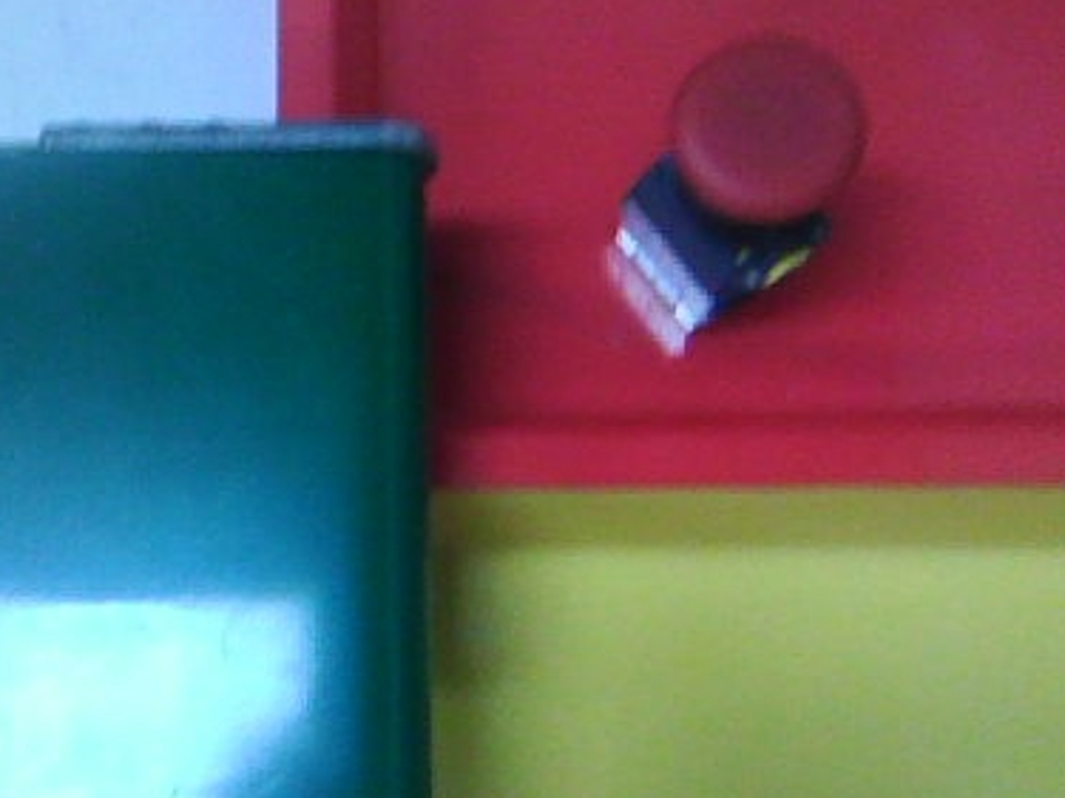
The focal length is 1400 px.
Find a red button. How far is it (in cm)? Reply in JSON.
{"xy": [771, 109], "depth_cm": 27.4}
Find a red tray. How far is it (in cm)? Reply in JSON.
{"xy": [1038, 296], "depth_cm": 34.5}
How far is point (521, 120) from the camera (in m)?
0.35
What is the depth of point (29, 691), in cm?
27.6
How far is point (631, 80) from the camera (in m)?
0.36
